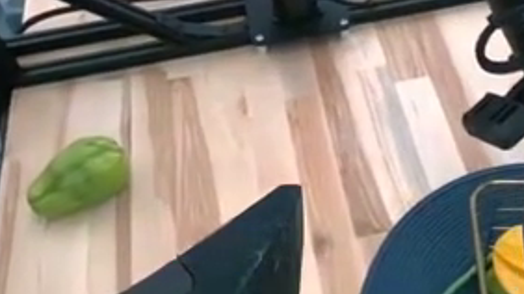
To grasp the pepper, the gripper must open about 7 centimetres.
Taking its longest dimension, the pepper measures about 10 centimetres.
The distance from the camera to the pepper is 61 centimetres.
